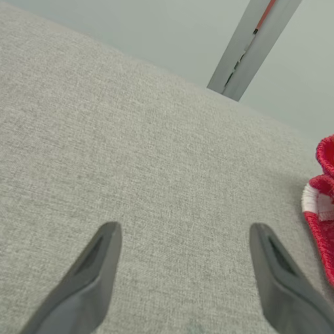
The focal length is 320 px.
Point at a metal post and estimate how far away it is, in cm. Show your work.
Pixel: (254, 37)
Edge pixels: (237, 26), (271, 47)
Size in the image = √((271 − 237)² + (47 − 26)²) = 40 px
Actual size ≈ 7.4 cm
Distance from the camera = focal length × actual size ÷ size in the image = 320 × 7.4 ÷ 40 = 59.2 cm
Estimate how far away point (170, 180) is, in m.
0.196
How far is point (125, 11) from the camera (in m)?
0.533
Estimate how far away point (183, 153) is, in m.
0.222
